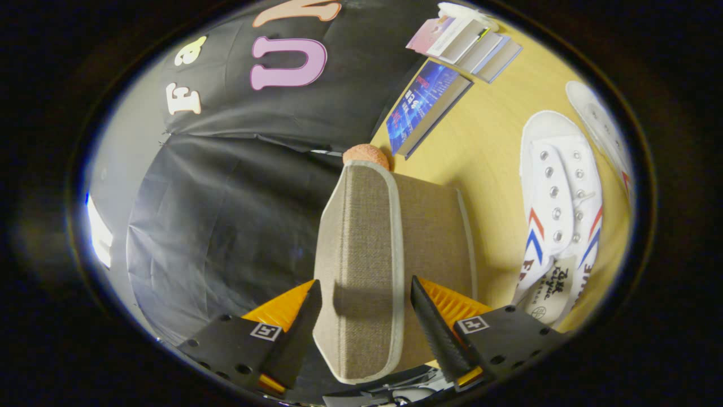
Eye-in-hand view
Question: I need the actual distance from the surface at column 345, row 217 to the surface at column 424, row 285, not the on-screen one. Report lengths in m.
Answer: 0.090

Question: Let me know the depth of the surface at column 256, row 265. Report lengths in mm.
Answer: 591

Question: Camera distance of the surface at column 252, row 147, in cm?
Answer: 74.8

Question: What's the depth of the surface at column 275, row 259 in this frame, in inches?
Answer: 24.6

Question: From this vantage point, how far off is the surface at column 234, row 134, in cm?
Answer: 72.2

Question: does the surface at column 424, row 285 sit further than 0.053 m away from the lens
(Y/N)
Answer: Y

